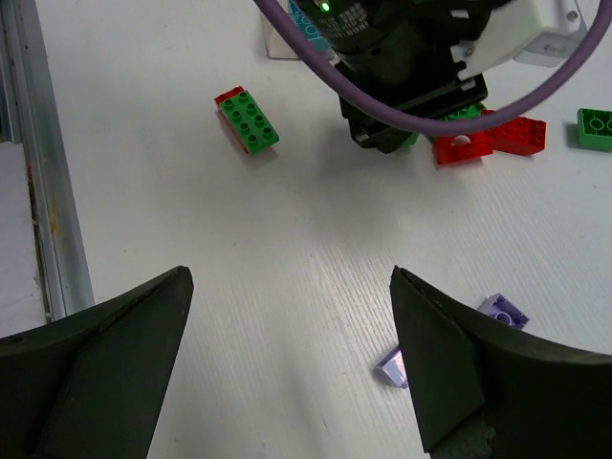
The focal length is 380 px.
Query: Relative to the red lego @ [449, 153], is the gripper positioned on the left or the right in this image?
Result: left
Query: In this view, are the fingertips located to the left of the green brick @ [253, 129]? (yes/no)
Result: No
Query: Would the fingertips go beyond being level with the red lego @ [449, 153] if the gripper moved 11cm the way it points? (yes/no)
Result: No
